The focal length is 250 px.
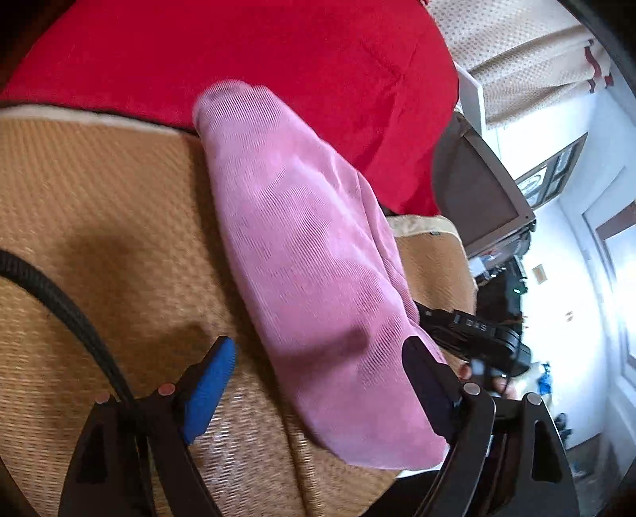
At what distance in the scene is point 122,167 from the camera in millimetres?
146

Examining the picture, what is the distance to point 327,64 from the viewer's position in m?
0.303

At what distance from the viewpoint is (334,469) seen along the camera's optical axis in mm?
156

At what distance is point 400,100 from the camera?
1.402ft

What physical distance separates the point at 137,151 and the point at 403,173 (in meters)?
0.597

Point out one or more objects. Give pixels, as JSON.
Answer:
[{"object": "pink ribbed garment", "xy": [310, 270]}, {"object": "large red cloth", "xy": [258, 59]}, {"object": "woven straw mat", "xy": [99, 206]}]

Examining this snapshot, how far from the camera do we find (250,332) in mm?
173

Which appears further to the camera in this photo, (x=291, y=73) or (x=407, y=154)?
(x=407, y=154)

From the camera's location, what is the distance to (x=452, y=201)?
0.872 meters

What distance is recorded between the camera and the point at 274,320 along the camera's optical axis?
15.4 centimetres

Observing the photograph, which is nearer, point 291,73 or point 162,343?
point 162,343

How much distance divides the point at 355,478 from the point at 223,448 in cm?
13.7

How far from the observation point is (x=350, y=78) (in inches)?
13.41

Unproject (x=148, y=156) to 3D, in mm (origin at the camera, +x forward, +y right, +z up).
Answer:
(172, -160, 110)

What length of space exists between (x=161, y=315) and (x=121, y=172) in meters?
0.132

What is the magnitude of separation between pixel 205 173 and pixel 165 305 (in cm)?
14.7

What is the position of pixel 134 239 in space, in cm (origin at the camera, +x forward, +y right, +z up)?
(13.6, -12.9, 2.4)

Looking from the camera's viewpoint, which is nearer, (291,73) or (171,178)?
(171,178)
